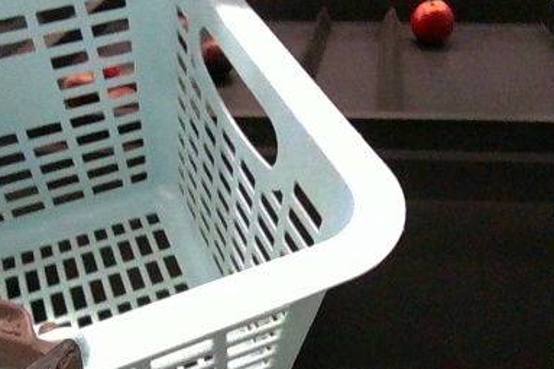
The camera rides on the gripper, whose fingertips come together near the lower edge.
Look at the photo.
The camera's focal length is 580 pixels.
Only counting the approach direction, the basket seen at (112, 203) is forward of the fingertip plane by 0.325 meters.
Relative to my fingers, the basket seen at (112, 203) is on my left.
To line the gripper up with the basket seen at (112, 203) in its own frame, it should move 0.133 meters to the left and 0.133 meters down.
